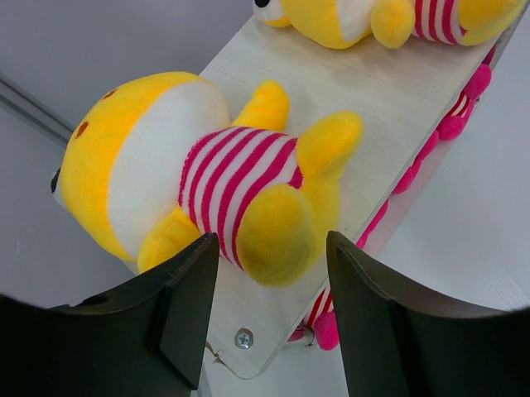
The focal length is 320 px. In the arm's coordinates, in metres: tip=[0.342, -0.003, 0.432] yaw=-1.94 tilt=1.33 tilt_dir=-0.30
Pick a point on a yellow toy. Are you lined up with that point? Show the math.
Yellow toy: pixel (159, 171)
Going straight down, the gripper lands at: (271, 240)
Offset right in the image ≈ -0.061 m
Offset up in the image ≈ 0.042 m
Image right, in the arm's axes = (cos(yaw), sin(yaw)) = (cos(-1.94), sin(-1.94)) = (-0.361, -0.933)
Image up, in the arm's axes = (-sin(yaw), cos(yaw)) = (0.933, -0.361)
Move = offset right × image right + offset up × image up = -0.061 × (-0.361, -0.933) + 0.042 × (0.933, -0.361) = (0.061, 0.042) m
Target = tip + move = (0.342, -0.003) + (0.061, 0.042) = (0.403, 0.039) m
Distance to move = √(0.061² + 0.042²) = 0.074 m
Lined up (within 0.02 m)? 0.074 ≥ 0.02, so no
